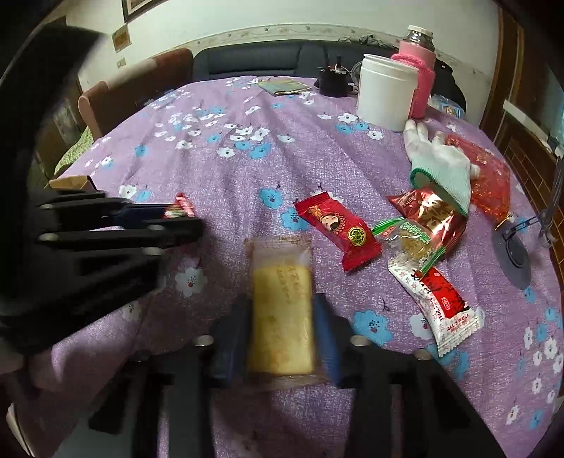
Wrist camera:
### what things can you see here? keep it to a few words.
wrapped snacks, glove, white tub, pink bottle, booklet, black gripper

### If I'm looking through this camera, how far away is the white tub near (386,92)?
Around 20.5 cm.

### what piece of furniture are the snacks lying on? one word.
table

### Tell me how far into the scene the booklet near (284,86) sits, measured from the camera.
Around 36.6 cm.

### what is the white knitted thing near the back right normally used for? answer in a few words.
protecting hands

